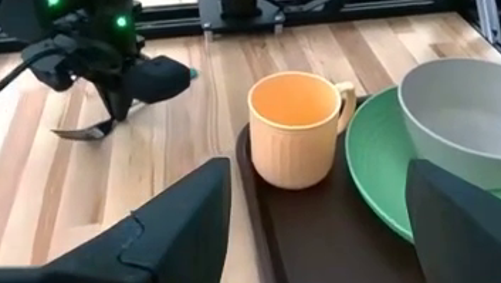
How far is the orange cup from the end effector fingertips?
=> 35.7 cm
